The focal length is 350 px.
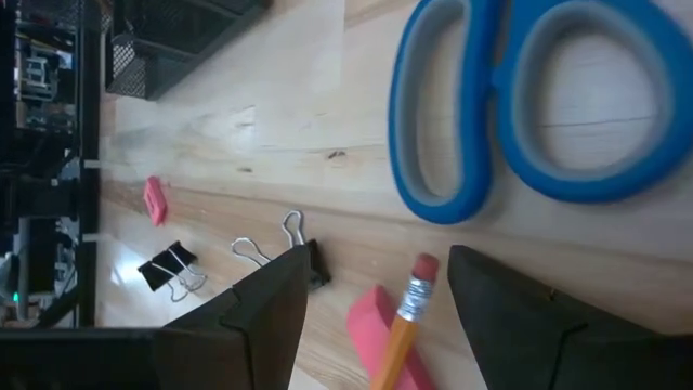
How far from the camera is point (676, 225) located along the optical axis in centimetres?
7.4

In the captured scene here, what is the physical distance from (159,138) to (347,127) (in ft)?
0.805

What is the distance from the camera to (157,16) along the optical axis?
8.70 inches

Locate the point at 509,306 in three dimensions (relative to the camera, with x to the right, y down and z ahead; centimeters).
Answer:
(3.4, 2.3, 7.4)

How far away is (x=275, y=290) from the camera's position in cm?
7.3

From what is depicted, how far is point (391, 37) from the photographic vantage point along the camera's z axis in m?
0.129

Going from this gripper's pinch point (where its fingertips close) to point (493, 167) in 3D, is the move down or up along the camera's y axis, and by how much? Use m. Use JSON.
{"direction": "up", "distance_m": 0.026}

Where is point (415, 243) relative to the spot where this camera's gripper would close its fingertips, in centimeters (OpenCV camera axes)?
(1.3, -0.3, 1.2)

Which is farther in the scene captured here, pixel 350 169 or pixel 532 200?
pixel 350 169

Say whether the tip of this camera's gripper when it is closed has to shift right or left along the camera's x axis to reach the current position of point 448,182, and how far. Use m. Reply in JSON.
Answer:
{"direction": "right", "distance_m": 0.022}

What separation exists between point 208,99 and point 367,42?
149 millimetres

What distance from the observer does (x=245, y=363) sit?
0.058 meters

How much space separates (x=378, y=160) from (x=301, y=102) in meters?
0.057

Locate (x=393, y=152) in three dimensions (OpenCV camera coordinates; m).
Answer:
(0.015, -0.014, 0.113)

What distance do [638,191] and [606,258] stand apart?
1.9 centimetres

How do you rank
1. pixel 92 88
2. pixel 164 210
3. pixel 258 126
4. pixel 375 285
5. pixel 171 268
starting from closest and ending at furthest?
pixel 375 285 < pixel 258 126 < pixel 171 268 < pixel 164 210 < pixel 92 88

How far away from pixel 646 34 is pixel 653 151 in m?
0.024

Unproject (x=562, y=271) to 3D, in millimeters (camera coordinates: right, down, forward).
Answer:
(55, 19, 89)

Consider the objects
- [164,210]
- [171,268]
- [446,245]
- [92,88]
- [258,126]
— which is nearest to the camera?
[446,245]

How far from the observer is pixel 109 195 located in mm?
462

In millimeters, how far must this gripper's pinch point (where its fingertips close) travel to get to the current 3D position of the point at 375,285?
29

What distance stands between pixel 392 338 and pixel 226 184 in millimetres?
154

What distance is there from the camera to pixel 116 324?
0.434 metres

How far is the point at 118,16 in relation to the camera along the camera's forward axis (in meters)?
0.221

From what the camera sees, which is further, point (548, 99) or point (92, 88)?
point (92, 88)

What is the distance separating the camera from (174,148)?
0.292 meters
